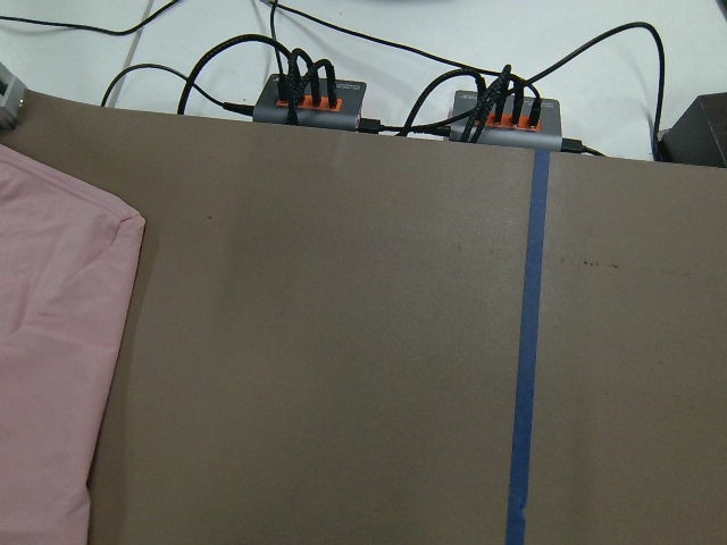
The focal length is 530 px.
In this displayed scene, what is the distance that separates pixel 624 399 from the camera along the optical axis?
0.302 m

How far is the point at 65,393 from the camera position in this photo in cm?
31.8

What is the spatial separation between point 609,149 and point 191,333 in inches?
15.26

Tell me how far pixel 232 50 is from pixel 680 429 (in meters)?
0.505

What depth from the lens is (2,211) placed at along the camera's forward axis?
36.5 centimetres

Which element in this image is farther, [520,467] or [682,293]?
[682,293]

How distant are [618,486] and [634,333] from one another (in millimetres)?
88

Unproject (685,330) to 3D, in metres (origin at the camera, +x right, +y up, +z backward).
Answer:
(0.191, -0.036, -0.313)

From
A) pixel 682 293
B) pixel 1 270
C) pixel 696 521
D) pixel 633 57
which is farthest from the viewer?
pixel 633 57

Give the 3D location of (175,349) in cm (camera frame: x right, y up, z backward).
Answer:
(-11.8, -4.9, -32.7)

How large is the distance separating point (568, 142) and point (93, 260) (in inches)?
15.19

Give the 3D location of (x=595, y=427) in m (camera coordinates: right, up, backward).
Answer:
(0.131, -0.089, -0.298)

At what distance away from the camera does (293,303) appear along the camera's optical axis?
13.09 inches

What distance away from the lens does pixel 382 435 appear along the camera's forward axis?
0.994 ft

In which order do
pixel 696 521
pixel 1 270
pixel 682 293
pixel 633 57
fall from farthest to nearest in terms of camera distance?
pixel 633 57, pixel 1 270, pixel 682 293, pixel 696 521

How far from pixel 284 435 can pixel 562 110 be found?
38.3cm

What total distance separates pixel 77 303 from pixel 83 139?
0.127 metres

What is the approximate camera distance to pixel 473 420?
303 mm

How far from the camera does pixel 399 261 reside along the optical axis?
33.8 cm

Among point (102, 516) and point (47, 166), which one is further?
point (47, 166)

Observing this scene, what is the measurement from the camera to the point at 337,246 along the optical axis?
344 millimetres

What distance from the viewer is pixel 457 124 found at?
455 mm

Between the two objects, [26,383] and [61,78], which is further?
[61,78]
